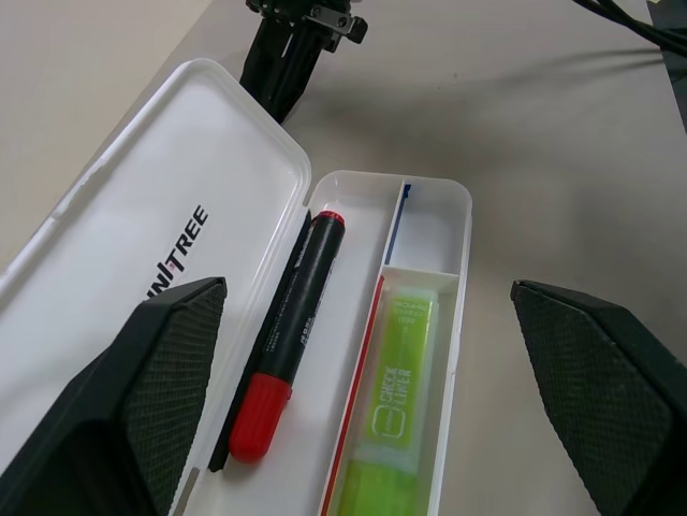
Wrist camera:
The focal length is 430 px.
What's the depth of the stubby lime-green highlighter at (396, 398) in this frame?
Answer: 16 cm, roughly.
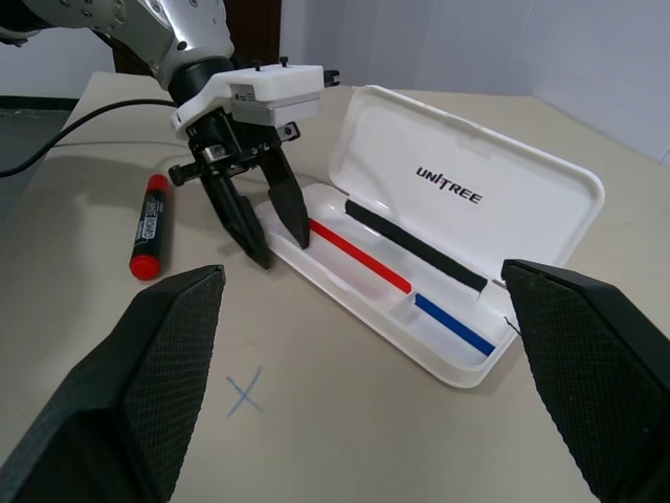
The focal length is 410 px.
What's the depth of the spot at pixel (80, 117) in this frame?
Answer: 43 cm, roughly.
